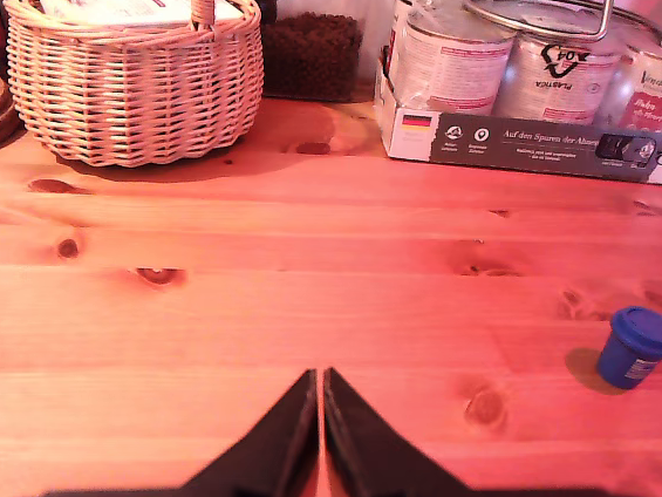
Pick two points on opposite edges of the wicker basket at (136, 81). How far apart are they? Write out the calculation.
Real size ≈ 19.4 cm
Edge pixels: (10, 82), (262, 70)
Size in pixels = sqrt((262 - 10)^2 + (82 - 70)^2) = 252 px
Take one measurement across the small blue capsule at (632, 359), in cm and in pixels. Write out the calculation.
Real size ≈ 4.8 cm
Edge pixels: (623, 388), (649, 310)
Size in pixels = sqrt((649 - 623)^2 + (388 - 310)^2) = 82 px
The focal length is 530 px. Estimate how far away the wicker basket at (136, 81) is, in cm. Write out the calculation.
Distance = focal length * real size / size in pixels = 530 * 19.4 / 252 = 40.8 cm
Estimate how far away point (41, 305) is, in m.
0.303
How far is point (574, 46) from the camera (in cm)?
43.6
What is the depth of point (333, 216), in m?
0.402
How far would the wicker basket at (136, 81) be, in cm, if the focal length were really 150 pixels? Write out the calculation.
Distance = focal length * real size / size in pixels = 150 * 19.4 / 252 = 11.5 cm
